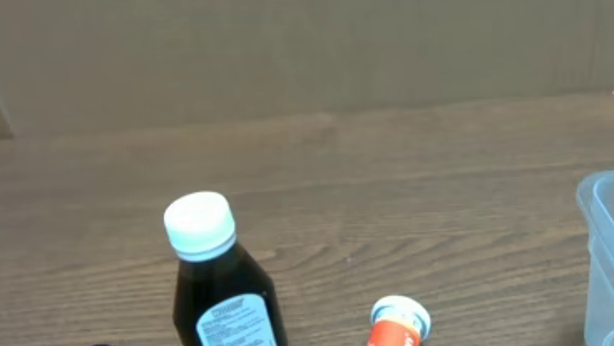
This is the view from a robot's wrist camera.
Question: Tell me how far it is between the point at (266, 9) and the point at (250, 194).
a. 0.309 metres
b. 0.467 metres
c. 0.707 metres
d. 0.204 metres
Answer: d. 0.204 metres

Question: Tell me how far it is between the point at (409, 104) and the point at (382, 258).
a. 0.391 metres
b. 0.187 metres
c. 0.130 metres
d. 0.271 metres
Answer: d. 0.271 metres

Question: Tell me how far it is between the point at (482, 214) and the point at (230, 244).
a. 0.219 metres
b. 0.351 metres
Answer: a. 0.219 metres

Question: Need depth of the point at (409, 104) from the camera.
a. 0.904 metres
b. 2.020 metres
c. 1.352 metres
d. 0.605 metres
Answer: d. 0.605 metres

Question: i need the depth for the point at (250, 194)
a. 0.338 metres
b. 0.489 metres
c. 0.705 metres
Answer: b. 0.489 metres

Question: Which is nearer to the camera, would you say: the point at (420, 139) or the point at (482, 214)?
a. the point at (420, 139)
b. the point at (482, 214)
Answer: b. the point at (482, 214)

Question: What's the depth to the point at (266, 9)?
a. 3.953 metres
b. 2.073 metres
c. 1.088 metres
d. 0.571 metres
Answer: d. 0.571 metres

